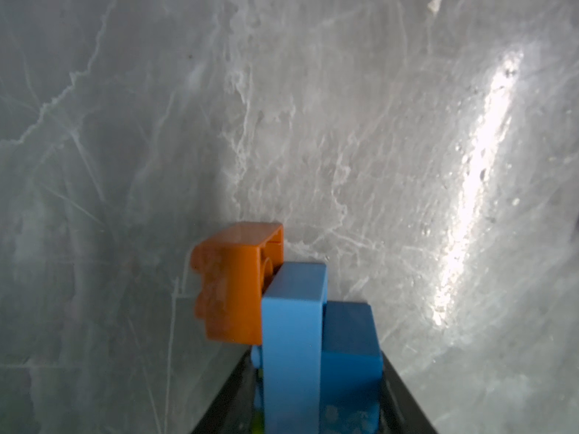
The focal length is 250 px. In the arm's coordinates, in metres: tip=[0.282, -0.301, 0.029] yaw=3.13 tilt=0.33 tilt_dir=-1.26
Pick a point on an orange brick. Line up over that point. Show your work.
Orange brick: at (233, 282)
Spot straight below the gripper: (318, 361)
Offset right in the image ≈ -0.026 m
Offset up in the image ≈ 0.034 m
Image right, in the arm's axes = (cos(yaw), sin(yaw)) = (cos(3.13), sin(3.13)) = (-1.000, 0.012)
Image up, in the arm's axes = (-sin(yaw), cos(yaw)) = (-0.012, -1.000)
Move = offset right · image right + offset up · image up = -0.026 · (-1.000, 0.012) + 0.034 · (-0.012, -1.000) = (0.026, -0.034) m
New position = tip + move = (0.282, -0.301) + (0.026, -0.034) = (0.308, -0.335) m
Distance to move = √(0.026² + (-0.034)²) = 0.043 m
Already lined up (within 0.02 m)? 0.043 ≥ 0.02, so no
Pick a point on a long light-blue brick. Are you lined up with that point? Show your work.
Long light-blue brick: at (294, 344)
Spot straight below the gripper: (318, 361)
Offset right in the image ≈ -0.005 m
Offset up in the image ≈ 0.019 m
Image right, in the arm's axes = (cos(yaw), sin(yaw)) = (cos(3.13), sin(3.13)) = (-1.000, 0.012)
Image up, in the arm's axes = (-sin(yaw), cos(yaw)) = (-0.012, -1.000)
Move = offset right · image right + offset up · image up = -0.005 · (-1.000, 0.012) + 0.019 · (-0.012, -1.000) = (0.005, -0.019) m
New position = tip + move = (0.282, -0.301) + (0.005, -0.019) = (0.287, -0.320) m
Distance to move = √(0.005² + (-0.019)²) = 0.01965 m
Lined up (within 0.02 m)? 0.01965 < 0.02, so yes
